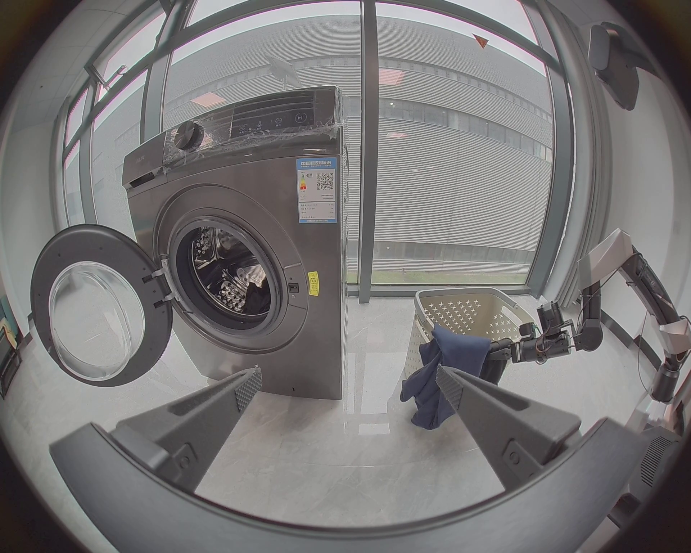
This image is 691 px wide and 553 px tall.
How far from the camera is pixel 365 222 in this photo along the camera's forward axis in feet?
3.065

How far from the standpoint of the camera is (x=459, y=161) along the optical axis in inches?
35.26

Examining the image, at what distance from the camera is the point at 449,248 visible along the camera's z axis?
3.763 feet

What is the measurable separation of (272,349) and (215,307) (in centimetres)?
22.4

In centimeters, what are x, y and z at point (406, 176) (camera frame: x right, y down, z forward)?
(35.0, -56.6, 95.8)

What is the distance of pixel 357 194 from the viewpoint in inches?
37.15

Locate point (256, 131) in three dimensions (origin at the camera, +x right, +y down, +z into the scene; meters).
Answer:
(-0.146, -0.237, 0.241)

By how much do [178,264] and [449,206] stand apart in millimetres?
1315

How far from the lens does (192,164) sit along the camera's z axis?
26.5 centimetres

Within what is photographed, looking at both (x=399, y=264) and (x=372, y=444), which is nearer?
(x=372, y=444)

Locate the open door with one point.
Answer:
(93, 302)

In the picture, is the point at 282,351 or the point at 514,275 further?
the point at 514,275

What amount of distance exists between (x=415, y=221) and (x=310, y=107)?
3.208ft

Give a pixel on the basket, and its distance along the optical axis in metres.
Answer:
(468, 291), 0.605 metres

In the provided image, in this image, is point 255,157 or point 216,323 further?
point 216,323

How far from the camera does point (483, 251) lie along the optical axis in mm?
1150

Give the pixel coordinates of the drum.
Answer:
[231, 273]

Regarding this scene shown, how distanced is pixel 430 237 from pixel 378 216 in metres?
0.366

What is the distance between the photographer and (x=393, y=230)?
1.104 meters

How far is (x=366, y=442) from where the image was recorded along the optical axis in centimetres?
45.2
